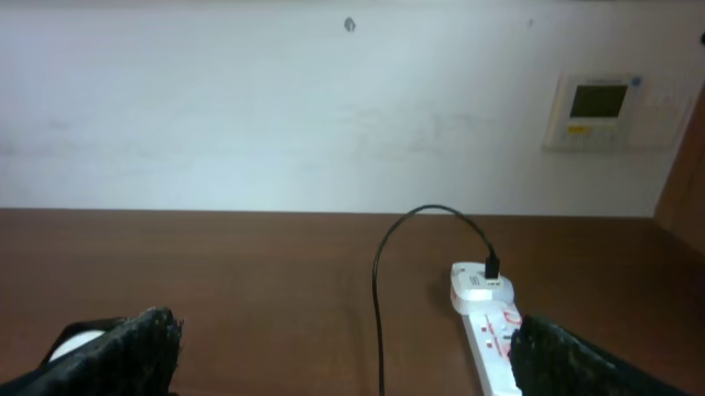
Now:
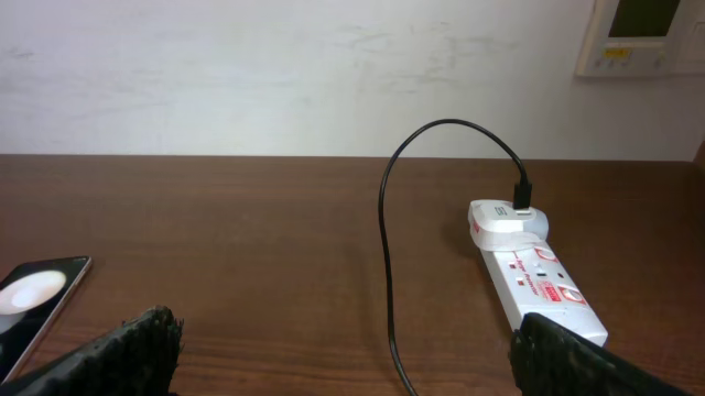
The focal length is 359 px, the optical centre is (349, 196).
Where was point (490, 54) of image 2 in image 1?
[470, 128]
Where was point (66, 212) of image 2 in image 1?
[99, 271]
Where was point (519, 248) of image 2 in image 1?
[490, 312]
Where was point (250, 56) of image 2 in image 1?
[261, 129]
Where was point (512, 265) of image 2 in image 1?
[484, 328]
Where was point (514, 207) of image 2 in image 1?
[486, 277]
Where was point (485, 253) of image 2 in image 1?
[462, 316]
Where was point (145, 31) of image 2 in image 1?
[170, 107]
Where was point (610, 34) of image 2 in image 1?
[571, 114]
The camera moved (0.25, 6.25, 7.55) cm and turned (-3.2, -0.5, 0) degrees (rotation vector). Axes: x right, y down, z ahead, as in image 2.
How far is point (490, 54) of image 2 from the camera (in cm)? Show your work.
Match in image 1: (470, 128)
Lens distortion: small
Without the rotation = (470, 128) rotated by (3.2, 0.5, 0) degrees = (475, 107)
Disparity in y = 107 − 54 = 53 px
Pixels from centre = 107 − 196 = -89 px
Depth = (focal length × move down − pixels from centre × move ahead) / disparity = (359 × 6.25 − (-89) × 7.55) / 53 = (2243.75 − (-671.95)) / 53 = 2915.7 / 53 = 55.0 cm
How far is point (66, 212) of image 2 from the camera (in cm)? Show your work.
Match in image 1: (99, 271)
Lens distortion: small
Without the rotation = (99, 271) rotated by (3.2, 0.5, 0) degrees = (106, 250)
Disparity in x = 106 − 66 = 40 px
Pixels from centre = 106 − 349 = -243 px
Depth = (focal length × move right − pixels from centre × move ahead) / disparity = (359 × 0.25 − (-243) × 7.55) / 40 = (89.75 − (-1834.65)) / 40 = 1924.4 / 40 = 48.1 cm
